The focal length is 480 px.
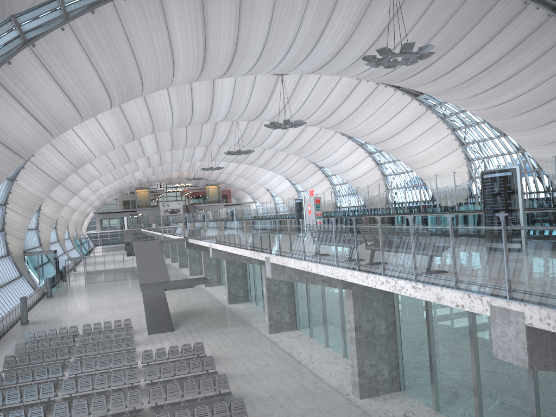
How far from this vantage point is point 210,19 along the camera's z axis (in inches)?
1062

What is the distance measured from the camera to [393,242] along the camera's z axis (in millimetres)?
8168

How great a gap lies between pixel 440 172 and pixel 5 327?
47563mm

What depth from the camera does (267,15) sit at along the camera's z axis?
28.1 m

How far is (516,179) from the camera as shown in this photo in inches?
398

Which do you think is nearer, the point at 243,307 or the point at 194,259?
the point at 243,307

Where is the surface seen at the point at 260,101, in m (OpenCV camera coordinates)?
(-1.73, -10.84, 48.68)

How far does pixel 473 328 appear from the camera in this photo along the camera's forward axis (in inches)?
502

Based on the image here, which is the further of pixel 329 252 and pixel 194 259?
pixel 194 259

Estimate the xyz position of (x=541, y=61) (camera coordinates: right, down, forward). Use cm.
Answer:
(1910, -1067, 3497)

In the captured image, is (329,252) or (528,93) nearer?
(329,252)

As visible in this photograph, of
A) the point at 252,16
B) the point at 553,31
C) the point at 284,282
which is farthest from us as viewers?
the point at 553,31

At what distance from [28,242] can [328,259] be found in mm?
51411

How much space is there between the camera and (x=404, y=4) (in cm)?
2983

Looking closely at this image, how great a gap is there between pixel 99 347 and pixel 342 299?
13236 mm

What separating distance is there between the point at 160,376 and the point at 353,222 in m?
11.8

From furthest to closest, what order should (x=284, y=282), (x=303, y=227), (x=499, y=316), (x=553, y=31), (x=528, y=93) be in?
(x=528, y=93)
(x=553, y=31)
(x=284, y=282)
(x=303, y=227)
(x=499, y=316)

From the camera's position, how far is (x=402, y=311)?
16027mm

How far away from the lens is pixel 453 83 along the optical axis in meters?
38.4

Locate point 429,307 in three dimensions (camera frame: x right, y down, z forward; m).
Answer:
(4.57, 2.98, 14.56)

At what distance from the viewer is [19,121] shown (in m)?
25.9

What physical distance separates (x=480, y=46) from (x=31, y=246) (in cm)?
4999

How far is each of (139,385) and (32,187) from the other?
104ft
